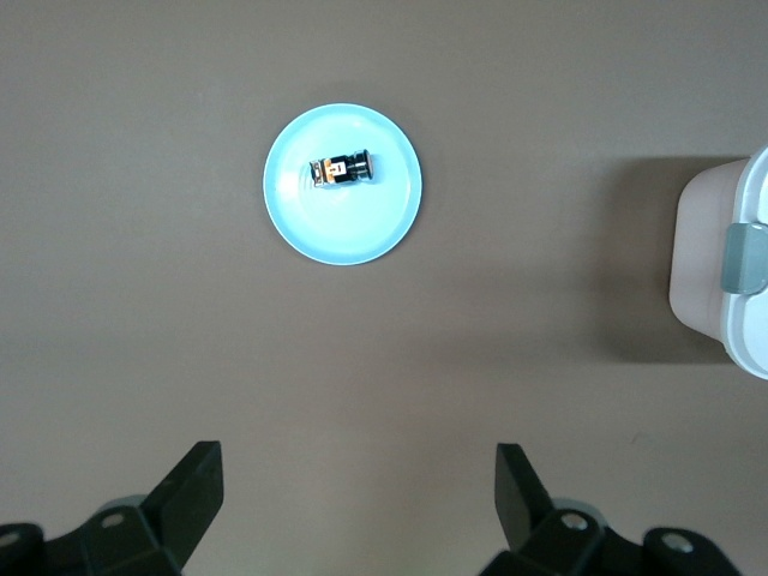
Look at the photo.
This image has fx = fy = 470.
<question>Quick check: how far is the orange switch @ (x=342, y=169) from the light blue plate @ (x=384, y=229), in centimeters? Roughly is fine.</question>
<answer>9 cm or so.</answer>
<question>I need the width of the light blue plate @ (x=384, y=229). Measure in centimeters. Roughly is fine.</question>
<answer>About 19 cm.</answer>
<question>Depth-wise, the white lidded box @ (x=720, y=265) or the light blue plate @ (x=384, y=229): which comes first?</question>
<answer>The white lidded box, it seems.</answer>
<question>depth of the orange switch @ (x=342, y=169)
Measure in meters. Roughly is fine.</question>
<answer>The orange switch @ (x=342, y=169) sits about 0.52 m away.</answer>
